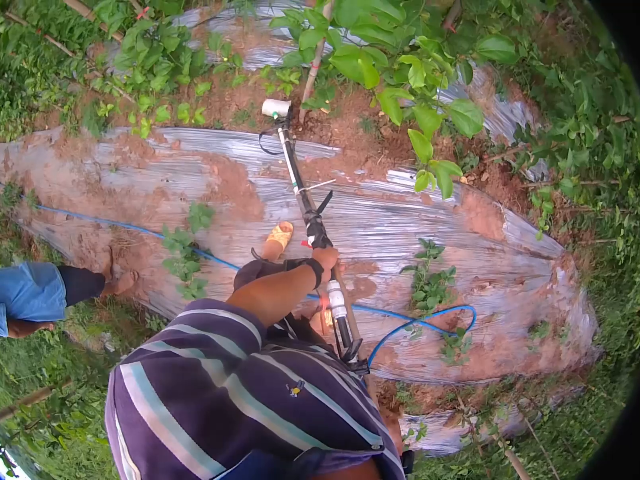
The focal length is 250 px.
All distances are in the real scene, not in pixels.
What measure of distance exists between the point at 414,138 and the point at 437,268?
39.67 inches

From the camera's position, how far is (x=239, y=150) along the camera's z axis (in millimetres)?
1155

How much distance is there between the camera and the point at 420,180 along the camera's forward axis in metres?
0.38

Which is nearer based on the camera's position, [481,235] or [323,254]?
[323,254]

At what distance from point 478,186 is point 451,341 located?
90.4cm

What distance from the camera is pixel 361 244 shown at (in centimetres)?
123.7

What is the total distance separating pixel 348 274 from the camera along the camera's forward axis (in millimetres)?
1253

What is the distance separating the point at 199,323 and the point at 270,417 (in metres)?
0.16

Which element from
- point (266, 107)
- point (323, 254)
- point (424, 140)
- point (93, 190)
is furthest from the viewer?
point (93, 190)

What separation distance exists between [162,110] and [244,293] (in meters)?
0.76

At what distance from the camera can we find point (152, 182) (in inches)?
47.46

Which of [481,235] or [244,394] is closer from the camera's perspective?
[244,394]

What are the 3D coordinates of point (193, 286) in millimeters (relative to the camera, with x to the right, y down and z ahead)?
(-590, 228, 1045)

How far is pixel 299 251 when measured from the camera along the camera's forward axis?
1.21 m

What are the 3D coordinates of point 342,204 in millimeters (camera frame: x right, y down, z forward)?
(116, -178, 1239)

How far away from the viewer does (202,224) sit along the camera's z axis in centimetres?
113.2

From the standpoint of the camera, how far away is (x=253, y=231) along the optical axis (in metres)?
1.22

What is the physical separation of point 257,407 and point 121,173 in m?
1.66

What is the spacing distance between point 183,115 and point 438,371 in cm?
199.2

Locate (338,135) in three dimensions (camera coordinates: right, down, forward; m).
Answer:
(0.103, -0.524, 1.168)

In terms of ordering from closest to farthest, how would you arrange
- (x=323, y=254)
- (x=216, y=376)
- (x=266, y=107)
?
(x=216, y=376) < (x=323, y=254) < (x=266, y=107)

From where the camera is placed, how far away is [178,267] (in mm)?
1059
